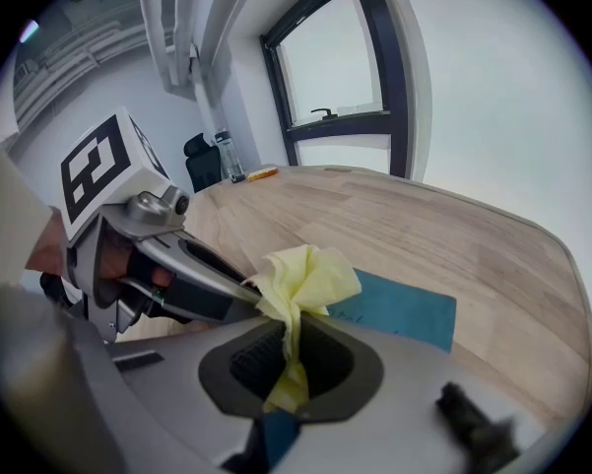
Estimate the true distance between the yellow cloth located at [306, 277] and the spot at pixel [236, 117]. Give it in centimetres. 152.9cm.
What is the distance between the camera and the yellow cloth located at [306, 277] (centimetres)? 10.9cm.
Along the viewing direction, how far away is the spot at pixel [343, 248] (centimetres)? 17.9cm.
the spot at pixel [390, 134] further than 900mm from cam No.
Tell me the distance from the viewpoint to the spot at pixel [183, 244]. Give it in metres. 0.104m.
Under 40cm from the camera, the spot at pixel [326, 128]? No.
